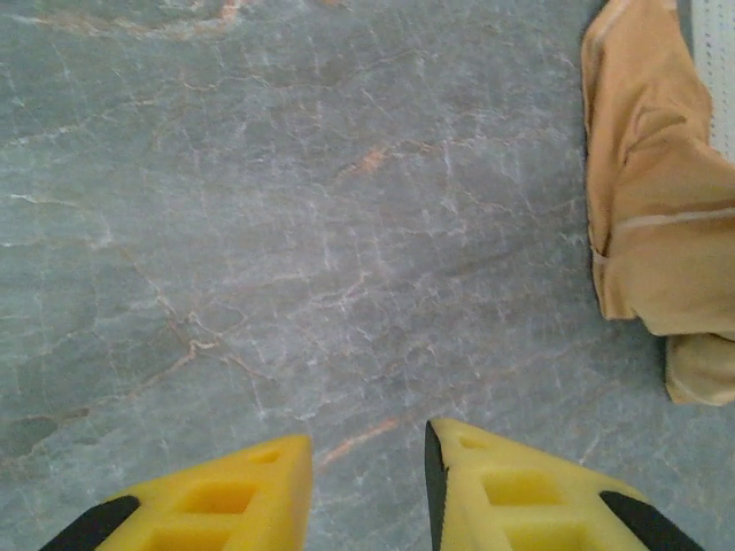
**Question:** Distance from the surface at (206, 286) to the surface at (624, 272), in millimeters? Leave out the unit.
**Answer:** 324

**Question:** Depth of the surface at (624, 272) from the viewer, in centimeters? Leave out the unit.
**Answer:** 36.7

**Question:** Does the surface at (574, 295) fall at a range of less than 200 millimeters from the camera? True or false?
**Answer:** False.

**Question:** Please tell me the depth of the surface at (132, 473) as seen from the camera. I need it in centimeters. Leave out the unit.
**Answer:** 21.7

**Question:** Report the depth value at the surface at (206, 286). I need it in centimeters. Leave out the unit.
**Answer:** 23.5

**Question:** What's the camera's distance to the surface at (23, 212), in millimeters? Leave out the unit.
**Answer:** 198

